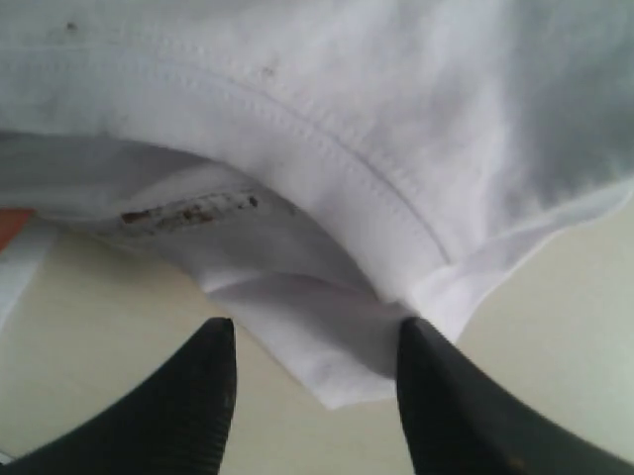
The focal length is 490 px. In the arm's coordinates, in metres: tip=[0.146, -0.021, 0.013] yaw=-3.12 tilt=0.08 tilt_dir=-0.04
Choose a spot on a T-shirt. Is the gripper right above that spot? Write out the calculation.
T-shirt: pixel (336, 346)
Spot straight below the gripper: (325, 313)
Error right in the image: about 0.004 m
Error up in the image: about -0.012 m
Image right, in the arm's axes = (cos(yaw), sin(yaw)) = (cos(-3.12), sin(-3.12)) = (-1.000, -0.022)
Image up, in the arm's axes = (-sin(yaw), cos(yaw)) = (0.022, -1.000)
Move = error right * image right + error up * image up = 0.004 * (-1.000, -0.022) + (-0.012) * (0.022, -1.000) = (-0.004, 0.012) m
Target = tip + move = (0.146, -0.021) + (-0.004, 0.012) = (0.142, -0.009) m
Distance to move = sqrt((-0.004)^2 + 0.012^2) = 0.013 m
Lined up (within 0.02 m)? 0.013 < 0.02, so yes
